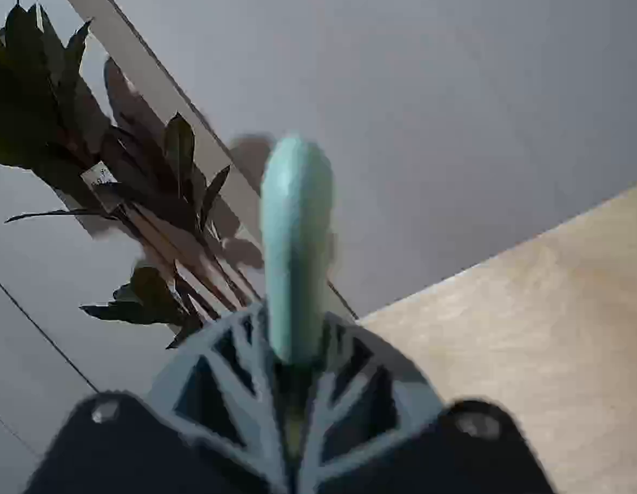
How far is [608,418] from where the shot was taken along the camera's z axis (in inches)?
10.02

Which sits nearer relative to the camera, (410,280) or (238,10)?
(238,10)

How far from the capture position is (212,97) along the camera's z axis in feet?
5.195

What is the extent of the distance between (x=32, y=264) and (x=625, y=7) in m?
2.200

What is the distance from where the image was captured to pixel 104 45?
1.360 m

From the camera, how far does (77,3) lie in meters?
1.335

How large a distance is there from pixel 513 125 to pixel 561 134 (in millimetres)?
198

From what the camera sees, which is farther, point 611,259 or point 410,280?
point 410,280

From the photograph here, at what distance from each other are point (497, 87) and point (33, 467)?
258.6 centimetres

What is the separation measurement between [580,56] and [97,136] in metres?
1.304

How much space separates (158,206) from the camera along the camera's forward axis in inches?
56.43

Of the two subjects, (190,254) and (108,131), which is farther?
(190,254)

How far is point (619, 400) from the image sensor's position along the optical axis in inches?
10.11

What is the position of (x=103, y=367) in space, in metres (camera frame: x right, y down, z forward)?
(-0.935, 0.542, 2.297)

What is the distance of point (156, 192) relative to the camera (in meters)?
1.437

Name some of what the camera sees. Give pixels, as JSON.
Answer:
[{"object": "mint handle", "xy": [297, 264]}]

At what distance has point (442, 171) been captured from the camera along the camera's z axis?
1566mm

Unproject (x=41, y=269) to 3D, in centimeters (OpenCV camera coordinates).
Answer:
(-112.0, 11.2, 207.4)
